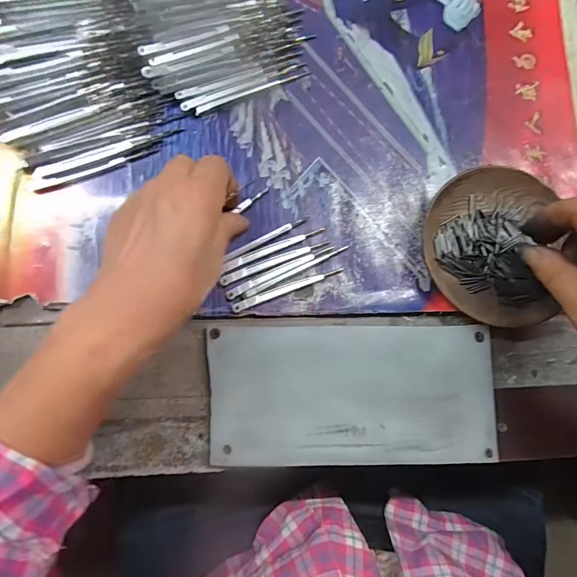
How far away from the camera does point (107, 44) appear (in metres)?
0.278

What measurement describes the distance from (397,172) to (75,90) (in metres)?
0.244

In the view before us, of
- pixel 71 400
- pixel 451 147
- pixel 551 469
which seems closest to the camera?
pixel 71 400

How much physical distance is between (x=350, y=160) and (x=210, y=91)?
12.0 cm

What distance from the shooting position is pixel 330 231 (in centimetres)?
29.3

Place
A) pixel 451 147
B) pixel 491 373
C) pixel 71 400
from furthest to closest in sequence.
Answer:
pixel 451 147
pixel 491 373
pixel 71 400

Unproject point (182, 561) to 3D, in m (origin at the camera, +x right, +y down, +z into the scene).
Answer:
(-0.119, 0.307, 0.434)

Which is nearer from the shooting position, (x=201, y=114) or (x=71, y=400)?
(x=71, y=400)

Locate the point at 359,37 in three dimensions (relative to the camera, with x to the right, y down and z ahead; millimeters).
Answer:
(58, -206, 316)

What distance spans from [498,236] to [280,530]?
0.300m

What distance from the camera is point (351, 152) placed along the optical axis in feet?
0.989

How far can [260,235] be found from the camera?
286 mm

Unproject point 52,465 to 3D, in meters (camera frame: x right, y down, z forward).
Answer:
(-0.119, 0.089, 0.195)

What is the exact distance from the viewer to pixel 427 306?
0.938 ft

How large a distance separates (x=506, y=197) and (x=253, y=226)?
19.4cm

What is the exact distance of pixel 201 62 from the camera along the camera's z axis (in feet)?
0.957

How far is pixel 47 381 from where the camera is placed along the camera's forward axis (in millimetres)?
182

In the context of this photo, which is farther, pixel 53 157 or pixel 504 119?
pixel 504 119

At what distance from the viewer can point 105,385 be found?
19.2cm

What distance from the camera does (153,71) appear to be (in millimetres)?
287

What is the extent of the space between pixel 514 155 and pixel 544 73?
8.1 cm

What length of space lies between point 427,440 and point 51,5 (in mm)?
409
